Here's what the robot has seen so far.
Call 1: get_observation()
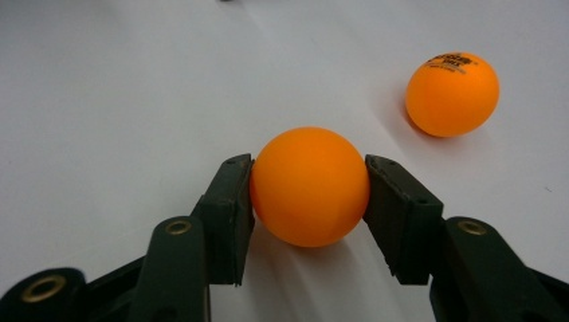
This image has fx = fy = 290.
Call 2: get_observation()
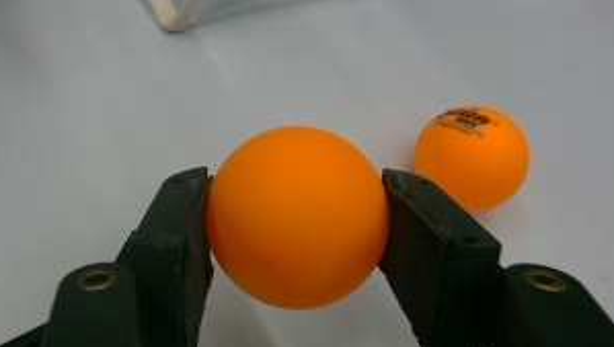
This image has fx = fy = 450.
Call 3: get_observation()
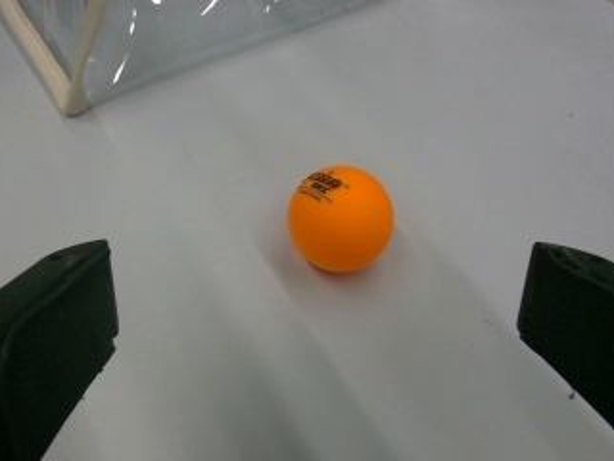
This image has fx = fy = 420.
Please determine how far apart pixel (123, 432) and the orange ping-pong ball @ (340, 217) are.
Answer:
0.101 m.
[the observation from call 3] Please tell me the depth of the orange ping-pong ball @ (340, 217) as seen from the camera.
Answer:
0.141 m.
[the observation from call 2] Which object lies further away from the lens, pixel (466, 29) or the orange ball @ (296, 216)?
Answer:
Pixel (466, 29).
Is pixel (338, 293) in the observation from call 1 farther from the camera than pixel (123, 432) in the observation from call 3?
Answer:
No.
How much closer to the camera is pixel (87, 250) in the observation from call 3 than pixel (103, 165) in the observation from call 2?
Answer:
0.081 m.
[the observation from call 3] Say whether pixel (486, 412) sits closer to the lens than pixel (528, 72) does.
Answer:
Yes.
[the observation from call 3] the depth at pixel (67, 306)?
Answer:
0.066 m.
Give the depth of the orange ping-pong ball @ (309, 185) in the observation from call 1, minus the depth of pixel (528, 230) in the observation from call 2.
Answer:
-0.117 m.
